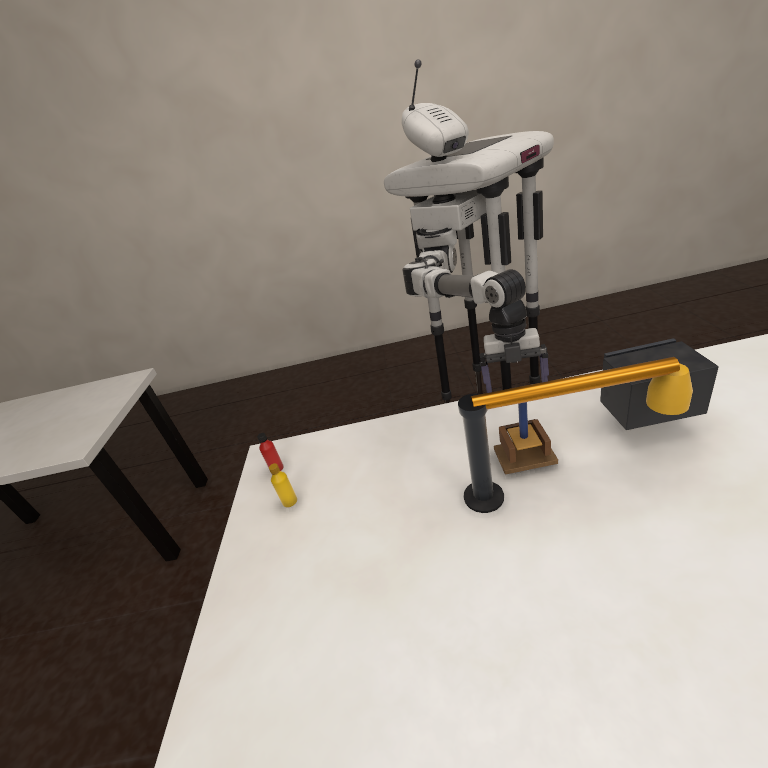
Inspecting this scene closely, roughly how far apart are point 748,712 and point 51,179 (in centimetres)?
390.7

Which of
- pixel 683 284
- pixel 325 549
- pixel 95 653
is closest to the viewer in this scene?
pixel 325 549

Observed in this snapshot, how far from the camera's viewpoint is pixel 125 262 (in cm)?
307.6

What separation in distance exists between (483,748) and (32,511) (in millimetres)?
3030

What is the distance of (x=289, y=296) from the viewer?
3300 mm

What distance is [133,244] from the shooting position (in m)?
3.014

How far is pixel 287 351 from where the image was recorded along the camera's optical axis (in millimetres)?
3552

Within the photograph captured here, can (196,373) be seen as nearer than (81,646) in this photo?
No

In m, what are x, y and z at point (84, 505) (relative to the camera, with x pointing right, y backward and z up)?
(-1.867, -2.640, -0.757)

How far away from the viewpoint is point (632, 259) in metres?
3.342

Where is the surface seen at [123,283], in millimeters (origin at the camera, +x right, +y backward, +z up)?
(-1940, -3155, 749)

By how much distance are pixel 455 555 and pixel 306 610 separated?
34.6cm

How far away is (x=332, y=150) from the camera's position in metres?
2.794

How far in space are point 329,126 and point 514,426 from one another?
97.51 inches

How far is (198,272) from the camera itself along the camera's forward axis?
3.152 metres

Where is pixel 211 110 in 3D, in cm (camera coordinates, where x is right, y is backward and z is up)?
(-107.1, -263.1, 169.9)

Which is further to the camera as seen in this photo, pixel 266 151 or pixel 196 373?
pixel 196 373

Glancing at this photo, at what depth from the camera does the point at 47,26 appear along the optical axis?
237.1cm

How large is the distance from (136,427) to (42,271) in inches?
51.06

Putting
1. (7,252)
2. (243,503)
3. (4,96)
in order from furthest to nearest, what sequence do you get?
(7,252), (4,96), (243,503)

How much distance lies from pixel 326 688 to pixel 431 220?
1317mm

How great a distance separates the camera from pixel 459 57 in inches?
101.56
